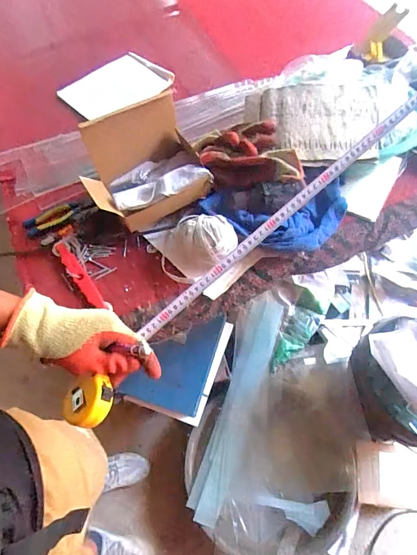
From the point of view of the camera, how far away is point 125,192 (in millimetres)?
655

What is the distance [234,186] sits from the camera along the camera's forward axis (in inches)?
26.94

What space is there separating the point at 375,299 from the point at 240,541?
1.106 m

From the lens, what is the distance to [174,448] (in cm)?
127.5

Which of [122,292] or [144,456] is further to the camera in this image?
[144,456]

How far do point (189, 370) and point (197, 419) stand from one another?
0.157 meters

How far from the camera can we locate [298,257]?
2.300ft

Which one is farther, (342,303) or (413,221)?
(342,303)

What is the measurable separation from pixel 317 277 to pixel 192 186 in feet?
2.590

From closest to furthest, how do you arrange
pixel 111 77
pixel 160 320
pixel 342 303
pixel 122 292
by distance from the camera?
pixel 160 320, pixel 122 292, pixel 111 77, pixel 342 303

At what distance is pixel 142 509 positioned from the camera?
1.222 meters

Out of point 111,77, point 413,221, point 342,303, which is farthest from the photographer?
point 342,303

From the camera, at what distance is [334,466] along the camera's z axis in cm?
112.3

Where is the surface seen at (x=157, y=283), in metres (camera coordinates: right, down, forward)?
(-0.098, 0.012, 0.675)

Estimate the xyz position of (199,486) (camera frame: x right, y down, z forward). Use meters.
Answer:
(-0.030, 0.674, 1.102)

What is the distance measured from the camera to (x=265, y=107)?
2.426ft

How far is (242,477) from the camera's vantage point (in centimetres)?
114.6

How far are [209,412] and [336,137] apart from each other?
923 millimetres

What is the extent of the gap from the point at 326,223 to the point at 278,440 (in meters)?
0.856

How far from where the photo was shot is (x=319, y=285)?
4.329 ft

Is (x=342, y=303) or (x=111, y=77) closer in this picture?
(x=111, y=77)

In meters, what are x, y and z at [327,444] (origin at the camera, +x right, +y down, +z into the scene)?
(0.408, 0.574, 1.169)

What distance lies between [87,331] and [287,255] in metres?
0.407
